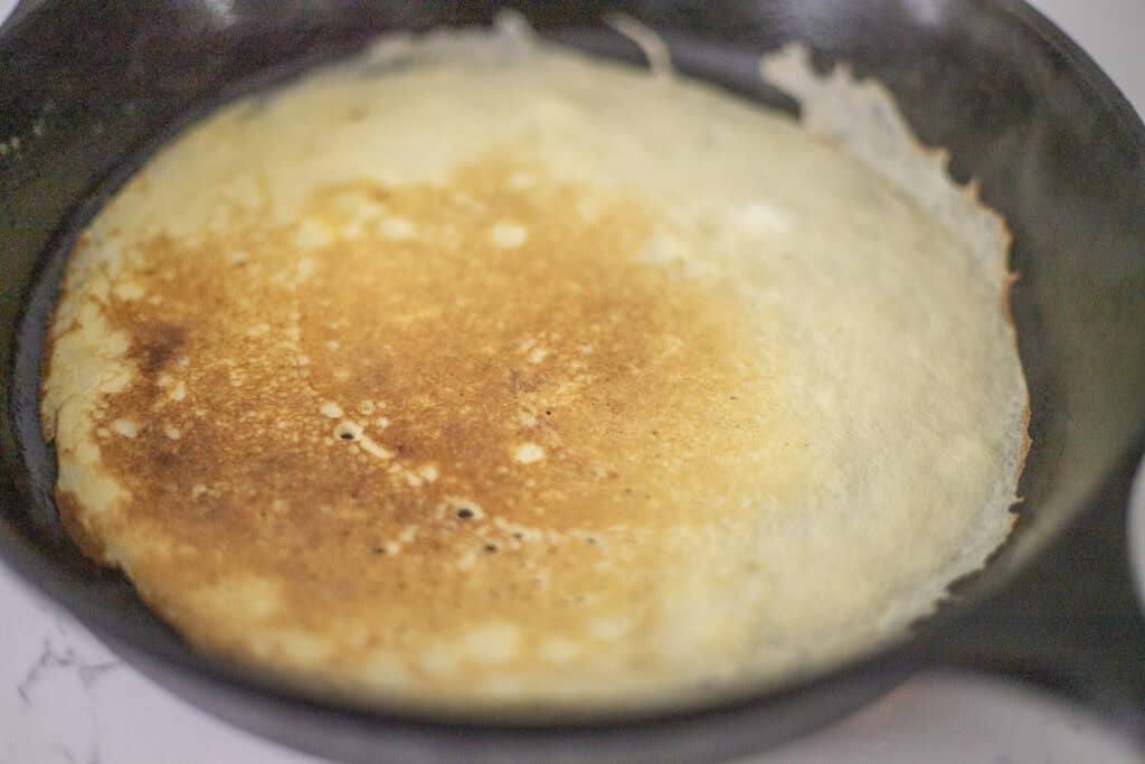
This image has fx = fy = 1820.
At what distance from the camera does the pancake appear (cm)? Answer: 41.8 centimetres
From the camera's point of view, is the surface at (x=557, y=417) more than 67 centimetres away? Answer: no
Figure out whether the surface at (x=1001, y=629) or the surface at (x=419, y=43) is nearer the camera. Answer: the surface at (x=1001, y=629)
